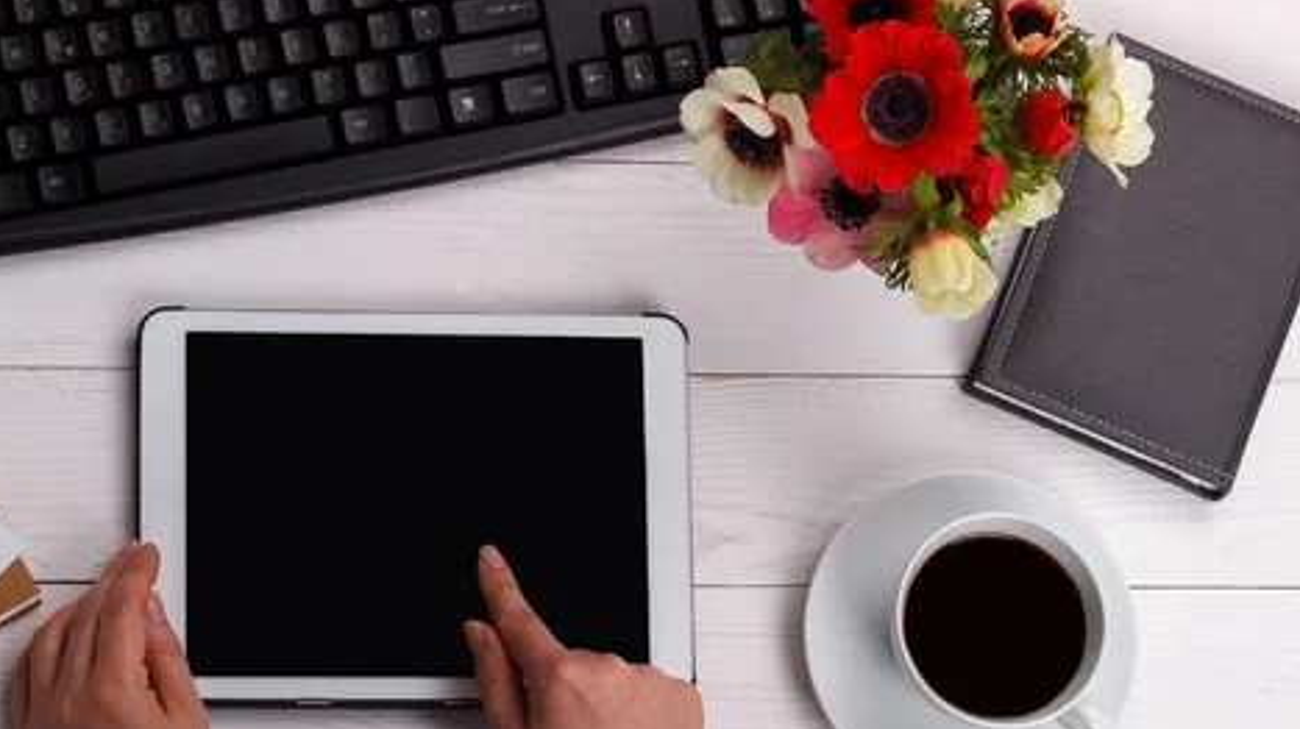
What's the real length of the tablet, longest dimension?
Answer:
Around 240 millimetres long.
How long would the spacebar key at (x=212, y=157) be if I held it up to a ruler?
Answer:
Around 105 millimetres long.
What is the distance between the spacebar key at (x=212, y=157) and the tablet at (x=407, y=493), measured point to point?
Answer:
approx 171 millimetres
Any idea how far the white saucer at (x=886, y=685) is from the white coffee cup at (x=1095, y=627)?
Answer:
It comes to 95 millimetres.
